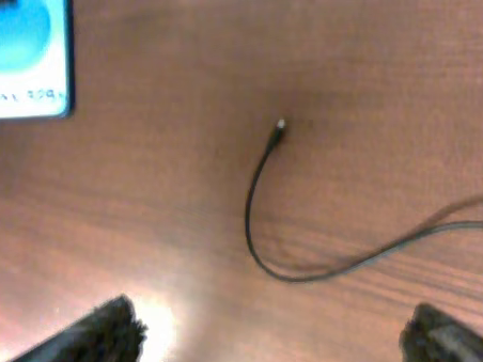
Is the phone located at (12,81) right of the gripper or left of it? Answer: left
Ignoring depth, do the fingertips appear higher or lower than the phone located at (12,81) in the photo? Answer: lower
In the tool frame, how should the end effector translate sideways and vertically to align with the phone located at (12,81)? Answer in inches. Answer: left 6.4 inches; up 1.8 inches
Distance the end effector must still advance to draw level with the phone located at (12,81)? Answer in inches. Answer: ~5.7 inches
